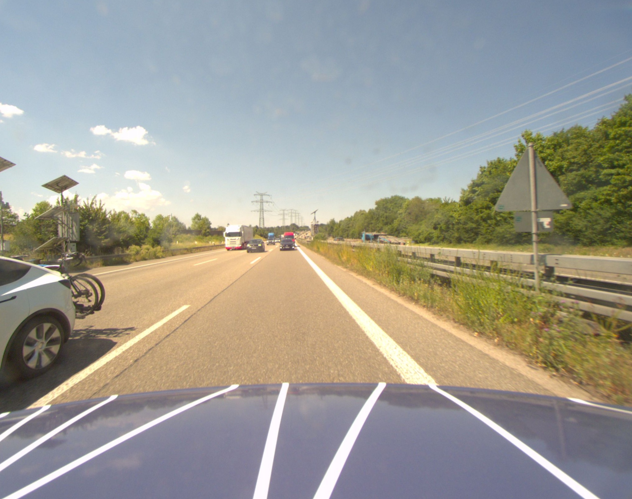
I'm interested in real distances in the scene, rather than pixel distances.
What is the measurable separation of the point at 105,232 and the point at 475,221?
152 ft

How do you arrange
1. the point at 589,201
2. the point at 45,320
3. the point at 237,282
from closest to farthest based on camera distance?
1. the point at 45,320
2. the point at 237,282
3. the point at 589,201

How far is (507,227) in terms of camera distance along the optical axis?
36551mm

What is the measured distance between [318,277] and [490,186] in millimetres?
38338

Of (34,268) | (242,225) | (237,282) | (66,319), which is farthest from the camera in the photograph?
(242,225)

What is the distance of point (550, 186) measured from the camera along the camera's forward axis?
4967 mm

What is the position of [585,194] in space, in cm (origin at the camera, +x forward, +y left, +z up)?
(2909, -2450, 514)

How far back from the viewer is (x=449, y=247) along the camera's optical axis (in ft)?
141

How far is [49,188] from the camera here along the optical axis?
1745 centimetres

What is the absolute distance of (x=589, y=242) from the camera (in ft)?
93.2

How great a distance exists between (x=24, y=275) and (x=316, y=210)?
155 feet

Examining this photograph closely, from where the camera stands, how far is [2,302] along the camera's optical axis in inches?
112

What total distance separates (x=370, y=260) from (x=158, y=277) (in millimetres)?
9702

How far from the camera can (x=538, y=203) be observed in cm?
496

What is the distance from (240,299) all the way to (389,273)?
16.7 feet

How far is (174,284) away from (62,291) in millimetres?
7445

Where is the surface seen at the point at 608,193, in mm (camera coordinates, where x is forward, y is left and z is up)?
(26853, -24353, 4762)

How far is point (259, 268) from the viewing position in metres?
15.8

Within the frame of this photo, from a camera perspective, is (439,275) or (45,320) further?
(439,275)

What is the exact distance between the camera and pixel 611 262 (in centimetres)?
2175

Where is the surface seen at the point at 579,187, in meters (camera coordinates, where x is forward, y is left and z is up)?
(29.93, -24.66, 5.95)

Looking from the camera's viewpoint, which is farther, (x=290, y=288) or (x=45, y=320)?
(x=290, y=288)

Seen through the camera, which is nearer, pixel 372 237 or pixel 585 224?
pixel 585 224
